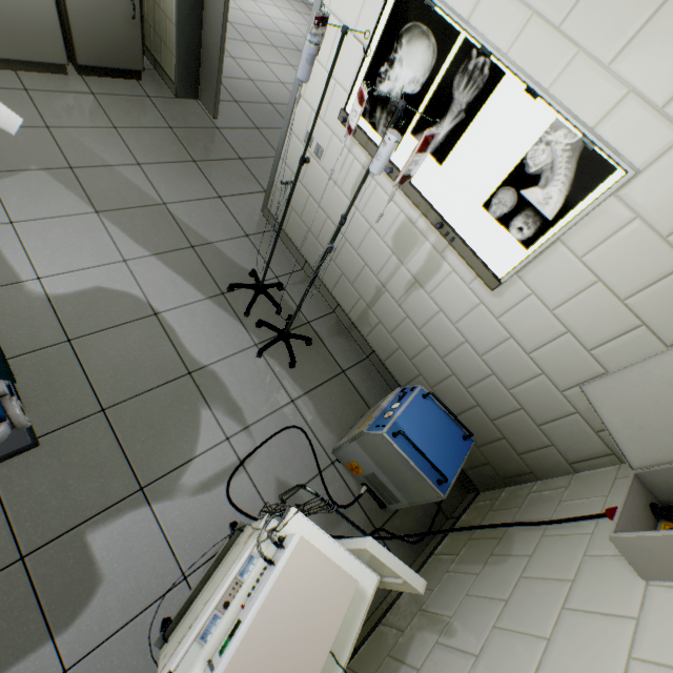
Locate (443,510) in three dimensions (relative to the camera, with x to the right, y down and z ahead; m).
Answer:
(0.76, 1.24, 2.40)

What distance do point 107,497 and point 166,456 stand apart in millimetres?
315

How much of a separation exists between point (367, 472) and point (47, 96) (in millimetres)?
4117

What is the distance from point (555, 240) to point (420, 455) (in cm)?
121

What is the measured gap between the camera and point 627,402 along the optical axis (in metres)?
1.33

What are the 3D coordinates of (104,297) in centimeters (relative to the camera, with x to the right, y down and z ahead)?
(-155, -26, 225)

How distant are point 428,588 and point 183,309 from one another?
230 cm

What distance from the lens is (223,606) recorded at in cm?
113

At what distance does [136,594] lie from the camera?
1587mm

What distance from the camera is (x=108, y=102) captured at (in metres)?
3.22

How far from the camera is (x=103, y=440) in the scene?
1.84 m

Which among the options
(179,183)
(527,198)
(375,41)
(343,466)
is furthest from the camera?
(179,183)

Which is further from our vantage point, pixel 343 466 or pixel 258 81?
pixel 258 81

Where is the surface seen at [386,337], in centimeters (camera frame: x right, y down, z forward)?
(39, 0, 261)

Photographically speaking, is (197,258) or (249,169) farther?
(249,169)

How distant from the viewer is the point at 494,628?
4.24 ft

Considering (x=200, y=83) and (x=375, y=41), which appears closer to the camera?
(x=375, y=41)

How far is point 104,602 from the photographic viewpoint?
1535 mm

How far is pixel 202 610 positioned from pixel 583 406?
1.91 m

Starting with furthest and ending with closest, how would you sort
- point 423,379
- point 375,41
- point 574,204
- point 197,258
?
point 197,258 > point 423,379 > point 375,41 > point 574,204

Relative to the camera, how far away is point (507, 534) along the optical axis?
178 centimetres

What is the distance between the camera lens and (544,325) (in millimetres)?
1729

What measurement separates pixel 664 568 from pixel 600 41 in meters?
1.79
